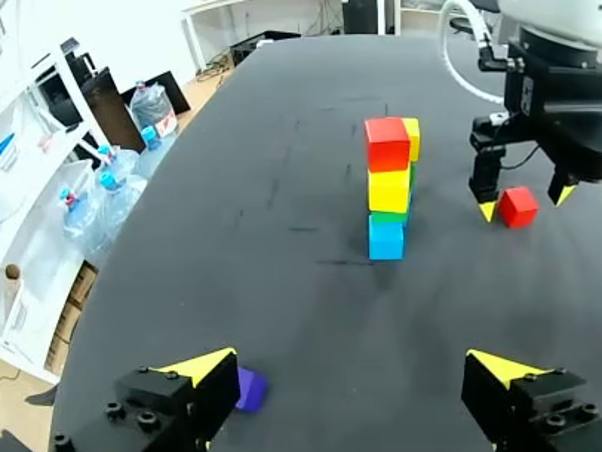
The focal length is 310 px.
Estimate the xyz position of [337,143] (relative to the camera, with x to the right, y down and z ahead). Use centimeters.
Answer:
(4.6, -11.1, 40.5)

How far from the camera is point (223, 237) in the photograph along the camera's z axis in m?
0.337

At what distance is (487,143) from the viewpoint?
0.687ft

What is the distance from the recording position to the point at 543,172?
0.311m

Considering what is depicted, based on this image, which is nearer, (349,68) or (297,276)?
(297,276)

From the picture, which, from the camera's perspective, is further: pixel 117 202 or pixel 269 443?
pixel 117 202

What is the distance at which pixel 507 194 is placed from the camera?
0.266 m

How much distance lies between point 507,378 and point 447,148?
35.5cm

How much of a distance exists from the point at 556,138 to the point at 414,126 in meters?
0.133

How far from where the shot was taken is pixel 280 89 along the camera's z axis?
0.540 meters

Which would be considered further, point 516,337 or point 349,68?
point 349,68

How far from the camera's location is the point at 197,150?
459mm

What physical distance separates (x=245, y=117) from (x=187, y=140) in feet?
0.341

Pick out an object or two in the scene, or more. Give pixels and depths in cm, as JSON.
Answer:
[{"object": "purple cube", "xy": [251, 387], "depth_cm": 20.6}]

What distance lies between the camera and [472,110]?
414mm

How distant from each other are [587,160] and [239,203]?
34.3cm

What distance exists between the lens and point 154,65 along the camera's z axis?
86.78 inches

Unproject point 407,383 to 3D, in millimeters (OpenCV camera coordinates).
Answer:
(79, 122, 209)
